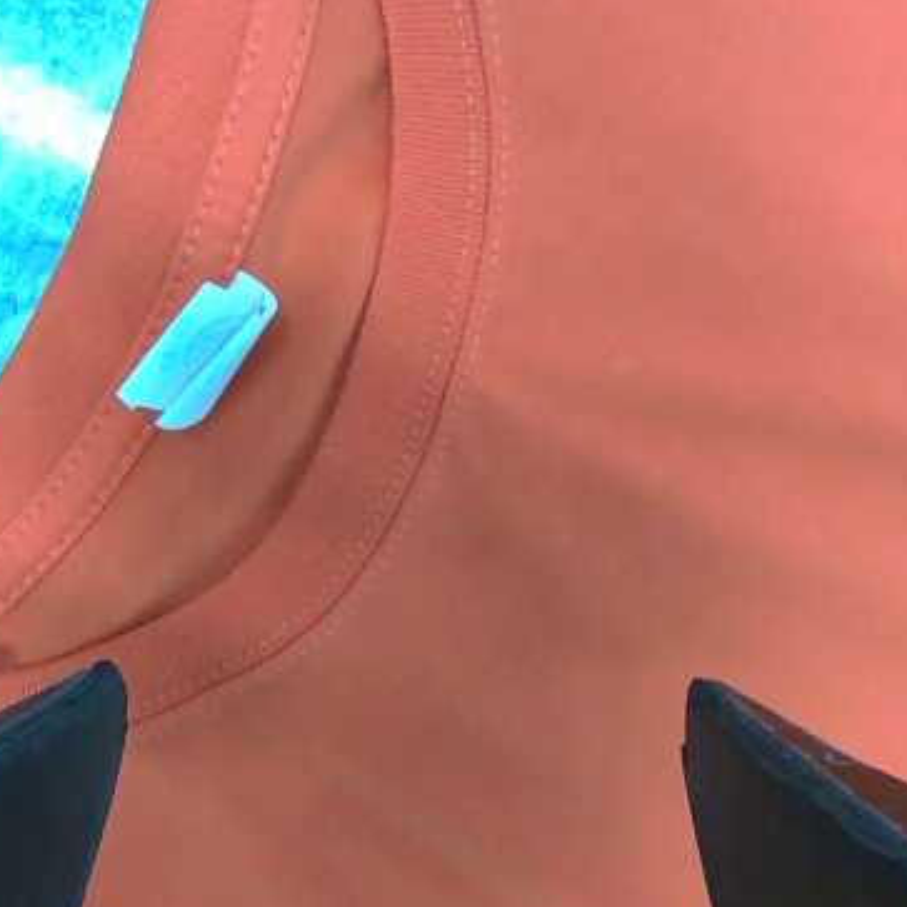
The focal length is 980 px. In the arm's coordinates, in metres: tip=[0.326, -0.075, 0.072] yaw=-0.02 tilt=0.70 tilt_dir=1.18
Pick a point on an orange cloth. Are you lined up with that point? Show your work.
Orange cloth: at (768, 336)
Spot straight below the gripper: (330, 598)
Offset right in the picture: about 0.098 m
Offset up in the picture: about 0.054 m
Picture right, in the arm's axes = (cos(yaw), sin(yaw)) = (cos(-0.02), sin(-0.02)) = (1.000, -0.020)
Picture up, in the arm's axes = (-sin(yaw), cos(yaw)) = (0.020, 1.000)
Move = offset right * picture right + offset up * picture up = 0.098 * (1.000, -0.020) + 0.054 * (0.020, 1.000) = (0.099, 0.052) m
Goal = tip + move = (0.326, -0.075) + (0.099, 0.052) = (0.425, -0.023) m
Length of the move = sqrt(0.099^2 + 0.052^2) = 0.112 m
Lined up (within 0.02 m)? 0.112 >= 0.02, so no
